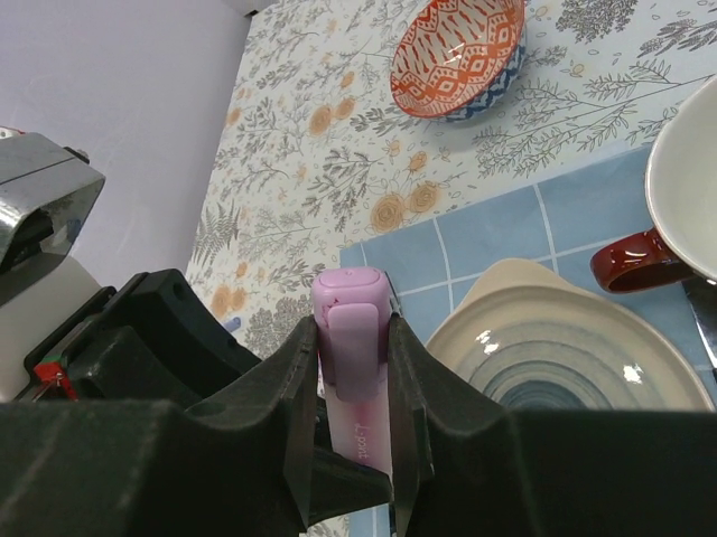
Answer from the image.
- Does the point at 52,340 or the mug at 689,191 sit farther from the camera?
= mug at 689,191
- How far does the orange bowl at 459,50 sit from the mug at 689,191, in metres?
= 0.244
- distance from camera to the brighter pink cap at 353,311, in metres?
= 0.129
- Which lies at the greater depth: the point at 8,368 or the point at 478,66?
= point at 478,66
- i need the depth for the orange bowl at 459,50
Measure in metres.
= 0.384
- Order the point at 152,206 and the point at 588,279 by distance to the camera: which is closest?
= point at 588,279
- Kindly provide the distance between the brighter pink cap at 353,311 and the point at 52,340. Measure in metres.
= 0.097
